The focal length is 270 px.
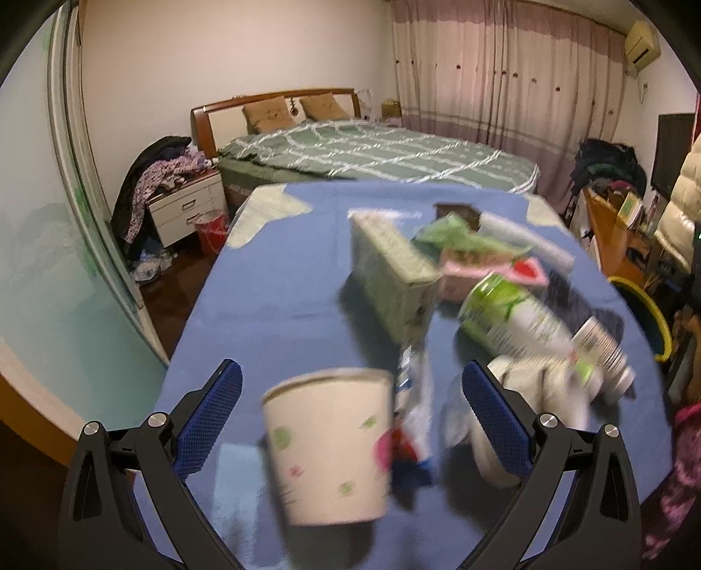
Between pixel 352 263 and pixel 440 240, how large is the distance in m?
0.109

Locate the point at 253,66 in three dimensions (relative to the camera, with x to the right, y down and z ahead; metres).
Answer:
(-0.855, -2.019, 1.715)

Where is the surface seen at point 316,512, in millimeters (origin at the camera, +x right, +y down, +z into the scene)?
(-16, 113, 101)

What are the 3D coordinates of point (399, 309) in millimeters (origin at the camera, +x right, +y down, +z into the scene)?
(43, 17, 222)

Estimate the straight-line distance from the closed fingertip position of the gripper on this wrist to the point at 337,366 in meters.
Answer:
0.102

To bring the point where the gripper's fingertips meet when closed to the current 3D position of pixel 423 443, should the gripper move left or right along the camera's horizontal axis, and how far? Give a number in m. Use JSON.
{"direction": "right", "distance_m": 0.048}

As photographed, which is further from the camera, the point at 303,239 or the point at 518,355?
the point at 303,239

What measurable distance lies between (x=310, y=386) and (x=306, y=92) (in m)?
2.957

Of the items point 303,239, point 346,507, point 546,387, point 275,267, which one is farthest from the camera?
point 303,239

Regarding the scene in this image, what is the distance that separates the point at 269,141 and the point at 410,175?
1227 mm

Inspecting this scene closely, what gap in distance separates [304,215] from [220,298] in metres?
0.208

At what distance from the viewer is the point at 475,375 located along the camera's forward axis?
96mm

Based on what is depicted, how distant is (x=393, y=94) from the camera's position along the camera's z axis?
292.3cm

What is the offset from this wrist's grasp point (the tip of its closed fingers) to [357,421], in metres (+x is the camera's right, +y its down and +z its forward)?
(0.005, 0.037, 0.003)

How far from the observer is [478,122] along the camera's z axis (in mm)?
2436

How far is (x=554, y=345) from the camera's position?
17.3 cm

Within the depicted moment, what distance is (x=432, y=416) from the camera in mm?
187

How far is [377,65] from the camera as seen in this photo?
261.5 centimetres

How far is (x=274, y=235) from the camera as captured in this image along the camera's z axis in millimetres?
394

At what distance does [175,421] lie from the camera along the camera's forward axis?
2.54 inches

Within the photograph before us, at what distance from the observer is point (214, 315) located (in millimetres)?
274

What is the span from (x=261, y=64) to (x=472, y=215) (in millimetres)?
2589

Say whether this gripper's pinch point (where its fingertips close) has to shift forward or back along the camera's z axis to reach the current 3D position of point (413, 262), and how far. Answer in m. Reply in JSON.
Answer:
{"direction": "forward", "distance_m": 0.083}

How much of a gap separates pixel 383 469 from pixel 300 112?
9.403 feet

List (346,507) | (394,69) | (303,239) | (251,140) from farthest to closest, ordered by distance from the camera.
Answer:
(394,69) > (251,140) > (303,239) > (346,507)

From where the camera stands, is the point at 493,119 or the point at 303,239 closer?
the point at 303,239

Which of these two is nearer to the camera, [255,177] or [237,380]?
[237,380]
